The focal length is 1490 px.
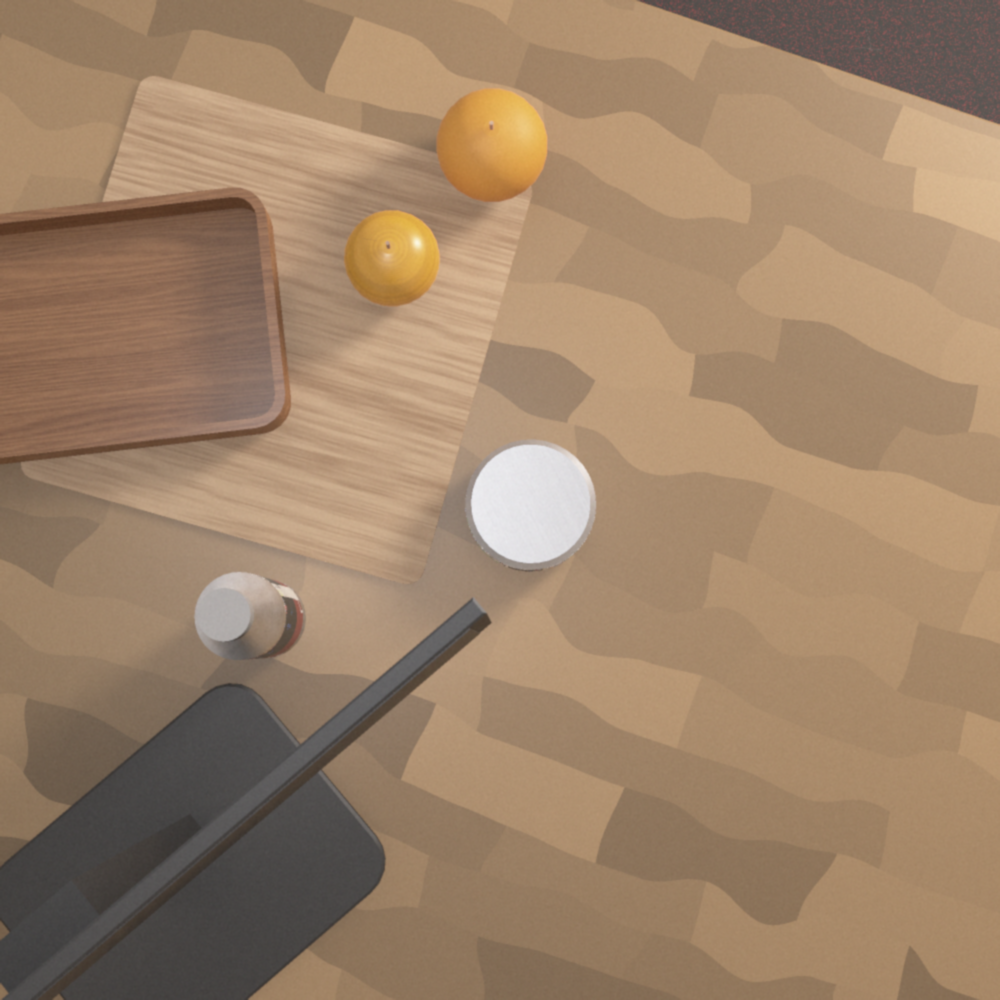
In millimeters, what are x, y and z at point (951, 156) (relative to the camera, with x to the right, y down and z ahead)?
(310, -236, 1023)

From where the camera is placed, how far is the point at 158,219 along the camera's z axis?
1.013m

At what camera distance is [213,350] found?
3.296 ft

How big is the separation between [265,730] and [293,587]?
3.77 inches

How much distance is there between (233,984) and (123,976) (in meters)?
0.071

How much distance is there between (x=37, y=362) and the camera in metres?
1.004

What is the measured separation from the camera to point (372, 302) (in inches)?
38.78

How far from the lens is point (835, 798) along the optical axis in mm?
982

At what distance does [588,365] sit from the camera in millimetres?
1009

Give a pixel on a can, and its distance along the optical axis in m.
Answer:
(530, 505), 0.965 m

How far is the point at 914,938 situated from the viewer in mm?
973

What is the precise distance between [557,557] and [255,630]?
208 mm

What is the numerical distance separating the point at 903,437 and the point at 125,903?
0.638 meters

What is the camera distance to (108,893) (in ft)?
2.404

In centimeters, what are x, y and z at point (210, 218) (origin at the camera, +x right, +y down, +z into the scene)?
(-19.7, -19.1, 101.3)
